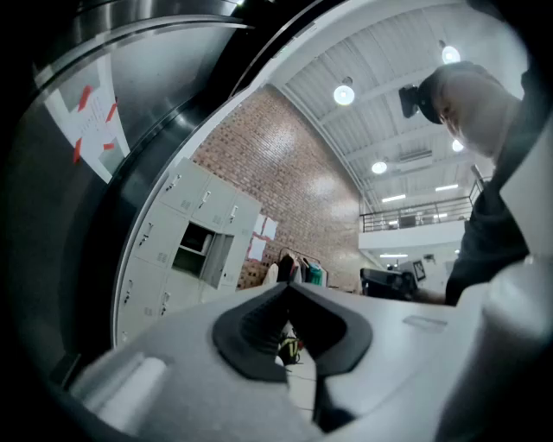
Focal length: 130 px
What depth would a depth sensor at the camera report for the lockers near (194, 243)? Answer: Approximately 1.03m
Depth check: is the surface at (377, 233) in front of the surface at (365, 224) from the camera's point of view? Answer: Yes
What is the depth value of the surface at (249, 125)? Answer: Approximately 1.90m
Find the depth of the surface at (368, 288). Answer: Approximately 0.26m
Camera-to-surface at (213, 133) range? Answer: Approximately 1.50m
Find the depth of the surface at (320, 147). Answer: Approximately 3.42m
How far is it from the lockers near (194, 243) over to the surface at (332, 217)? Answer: Approximately 3.08m
